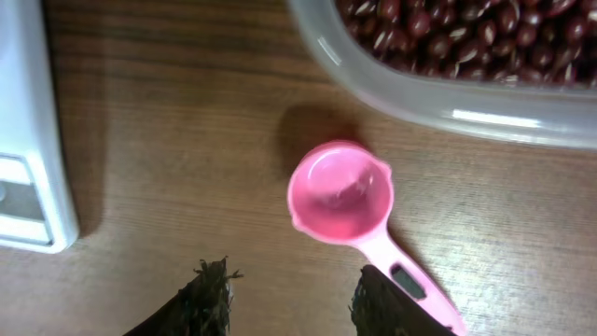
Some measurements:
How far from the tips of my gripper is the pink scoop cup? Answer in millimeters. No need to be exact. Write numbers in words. seventy millimetres
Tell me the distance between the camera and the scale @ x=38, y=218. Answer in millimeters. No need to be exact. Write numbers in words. one hundred sixty-eight millimetres
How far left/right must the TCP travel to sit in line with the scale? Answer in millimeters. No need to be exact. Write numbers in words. left by one hundred forty-five millimetres
